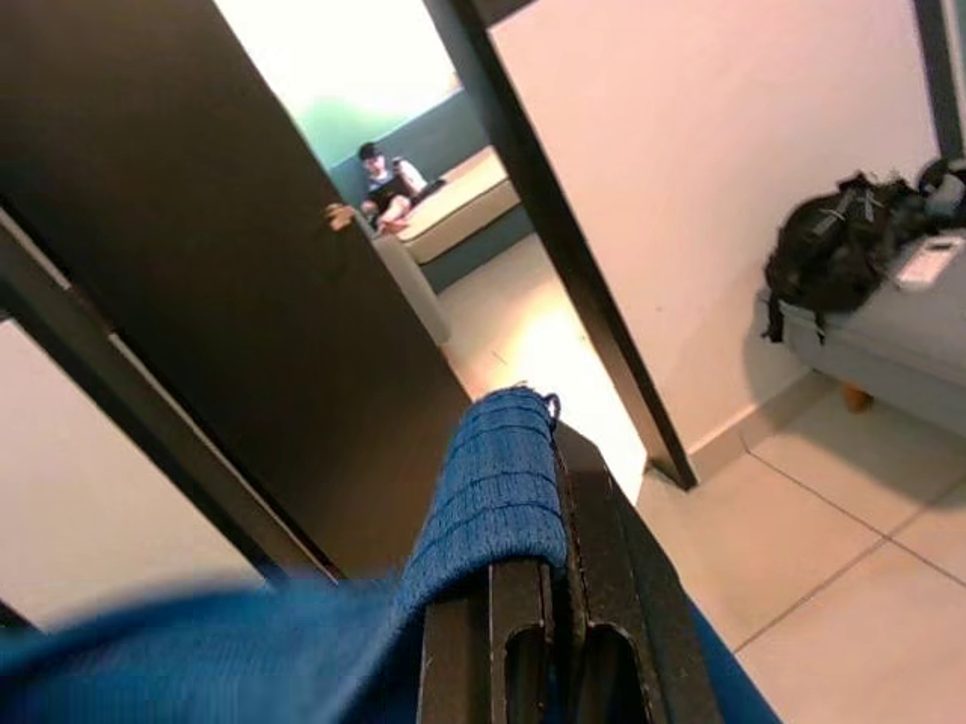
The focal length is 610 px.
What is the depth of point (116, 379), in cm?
91.3
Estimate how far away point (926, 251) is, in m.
0.925
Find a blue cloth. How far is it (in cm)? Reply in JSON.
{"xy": [192, 659], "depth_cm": 13.5}
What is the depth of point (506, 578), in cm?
6.7
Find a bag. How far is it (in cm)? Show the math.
Position in the image: (839, 242)
Endpoints: (787, 222), (873, 290)
Apparent size = √((873 - 787)² + (290 - 222)²) = 110 px
Physical size ≈ 18.7 cm
Distance from the camera = focal length × physical size / apparent size = 610 × 18.7 / 110 = 103.7 cm
